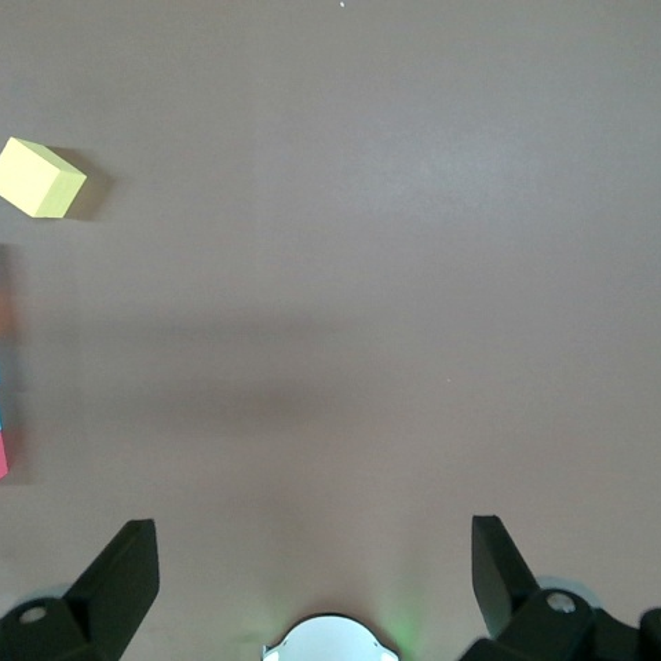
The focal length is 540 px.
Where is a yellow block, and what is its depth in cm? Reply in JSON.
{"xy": [39, 182], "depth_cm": 56.7}
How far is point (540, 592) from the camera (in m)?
0.11
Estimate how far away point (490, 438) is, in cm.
68.3
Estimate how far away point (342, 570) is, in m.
0.72
